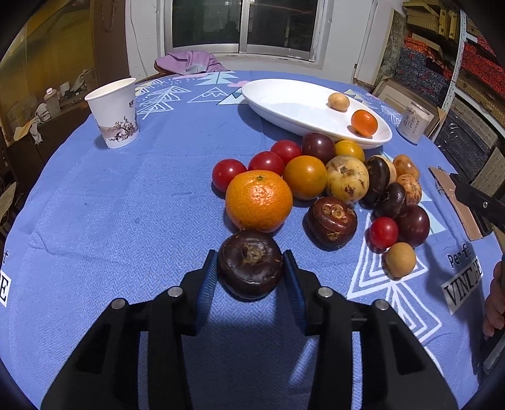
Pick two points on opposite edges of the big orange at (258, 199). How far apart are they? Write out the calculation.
True span ≈ 4.6 cm
Edges: (225, 196), (292, 204)
Span in the image = √((292 - 225)² + (204 - 196)²) = 67 px
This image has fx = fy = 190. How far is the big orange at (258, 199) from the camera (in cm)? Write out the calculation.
Depth = focal length × true span / span in the image = 190 × 4.6 / 67 = 13.0 cm
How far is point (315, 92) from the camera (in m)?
0.343
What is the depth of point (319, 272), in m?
0.127
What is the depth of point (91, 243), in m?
0.120
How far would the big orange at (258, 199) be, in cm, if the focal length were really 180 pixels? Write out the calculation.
Depth = focal length × true span / span in the image = 180 × 4.6 / 67 = 12.4 cm
